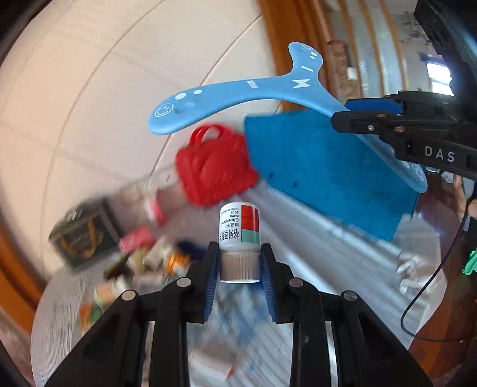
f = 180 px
If one sentence says the dark box at (83, 235) is not left of centre and another says the dark box at (83, 235) is not right of centre, which sentence is wrong, the second or the first? Answer in JSON. Answer: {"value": "the first"}
Which of the small white medicine bottle at (240, 229) or the red toy handbag leaves more empty space between itself and the bottom of the image? Answer in JSON. Answer: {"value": "the red toy handbag"}
With equal real widths, which would appear wider in the image: the small white medicine bottle at (240, 229) or the red toy handbag? Answer in JSON. Answer: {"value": "the small white medicine bottle"}
Would a stick that only spans the distance from the camera to the red toy handbag be long enough to touch the small white medicine bottle at (240, 229) from the camera? Answer in JSON. Answer: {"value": "yes"}
